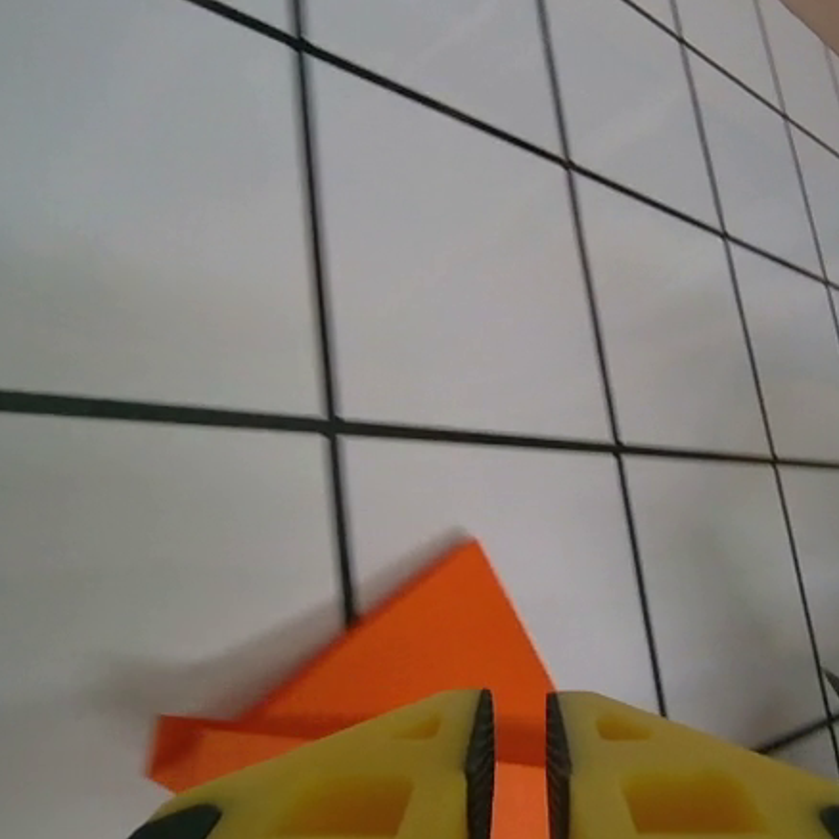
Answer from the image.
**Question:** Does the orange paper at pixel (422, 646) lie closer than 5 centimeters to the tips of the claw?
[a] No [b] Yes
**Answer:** [a]

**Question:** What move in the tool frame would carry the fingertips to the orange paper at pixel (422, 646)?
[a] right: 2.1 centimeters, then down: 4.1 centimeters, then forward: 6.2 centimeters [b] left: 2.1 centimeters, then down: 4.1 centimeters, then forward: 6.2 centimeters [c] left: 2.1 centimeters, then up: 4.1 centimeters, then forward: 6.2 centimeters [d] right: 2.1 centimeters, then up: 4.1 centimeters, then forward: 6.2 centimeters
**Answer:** [b]

